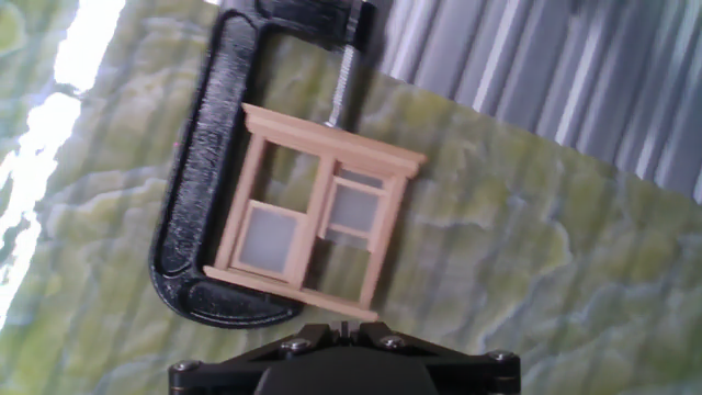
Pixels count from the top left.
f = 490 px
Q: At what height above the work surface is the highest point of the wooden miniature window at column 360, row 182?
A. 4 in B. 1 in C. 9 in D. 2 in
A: B
